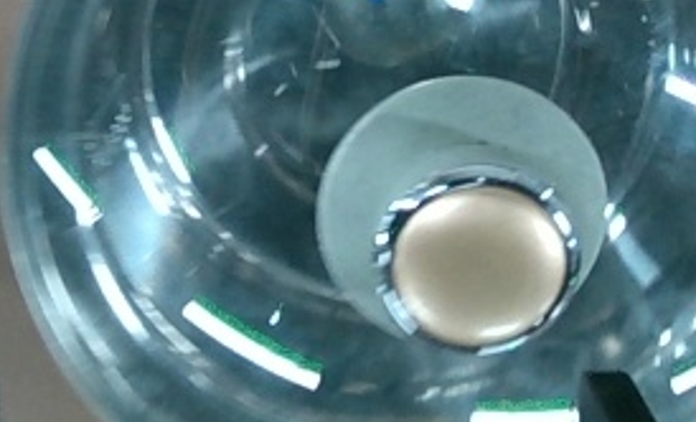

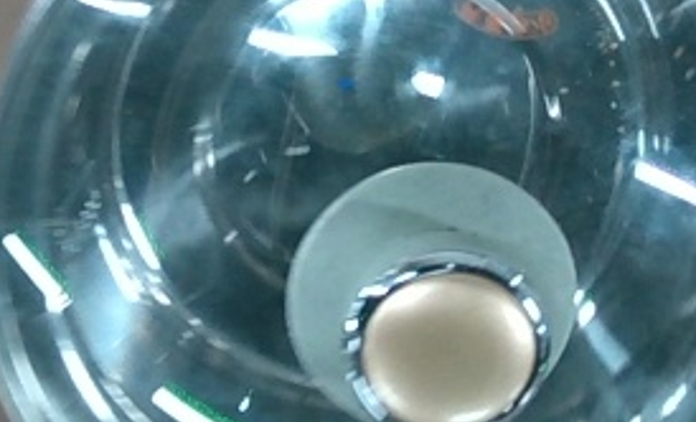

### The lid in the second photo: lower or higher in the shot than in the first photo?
lower

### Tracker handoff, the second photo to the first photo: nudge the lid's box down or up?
up

